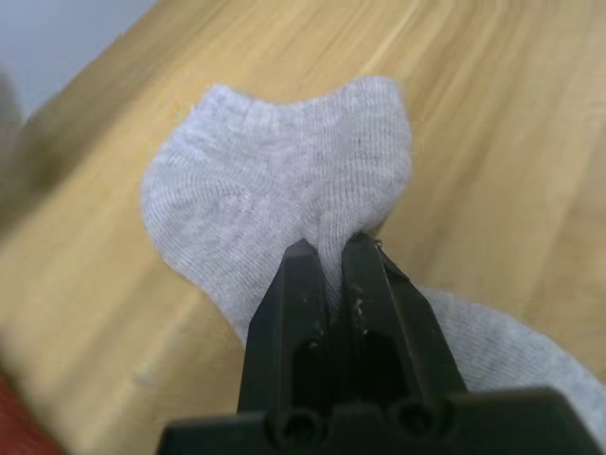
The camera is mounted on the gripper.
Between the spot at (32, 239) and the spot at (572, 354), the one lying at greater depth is the spot at (32, 239).
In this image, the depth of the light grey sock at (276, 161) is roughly 12.0 cm.
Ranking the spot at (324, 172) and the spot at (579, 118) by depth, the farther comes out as the spot at (579, 118).
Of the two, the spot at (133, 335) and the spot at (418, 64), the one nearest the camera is the spot at (133, 335).
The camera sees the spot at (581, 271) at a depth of 11.6 cm.
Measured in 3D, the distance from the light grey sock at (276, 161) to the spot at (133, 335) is 7.1 cm.
